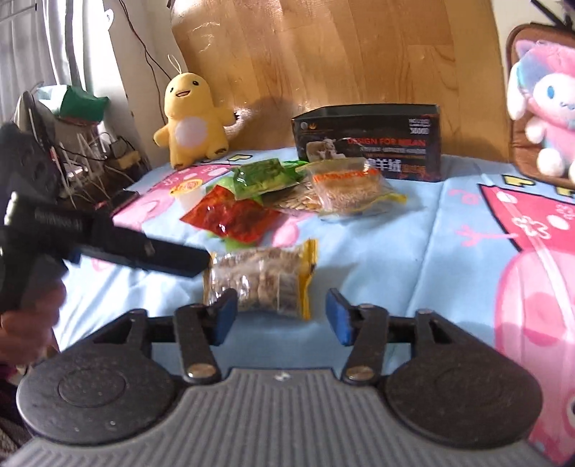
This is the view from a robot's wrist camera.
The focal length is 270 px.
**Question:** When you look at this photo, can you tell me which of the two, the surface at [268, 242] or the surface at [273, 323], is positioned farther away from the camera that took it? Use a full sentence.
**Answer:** Between the surface at [268, 242] and the surface at [273, 323], the one lying at greater depth is the surface at [268, 242].

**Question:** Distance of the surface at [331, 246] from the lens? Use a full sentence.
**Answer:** The surface at [331, 246] appears at a camera distance of 22.3 cm.

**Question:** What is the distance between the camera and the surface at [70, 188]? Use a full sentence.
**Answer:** The surface at [70, 188] is at a depth of 60.3 cm.

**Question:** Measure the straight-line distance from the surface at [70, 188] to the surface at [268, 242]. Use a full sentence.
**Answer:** The real-world distance between the surface at [70, 188] and the surface at [268, 242] is approximately 72.2 cm.

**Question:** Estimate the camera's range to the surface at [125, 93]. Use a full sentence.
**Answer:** The distance from the camera to the surface at [125, 93] comes out to 61.5 cm.

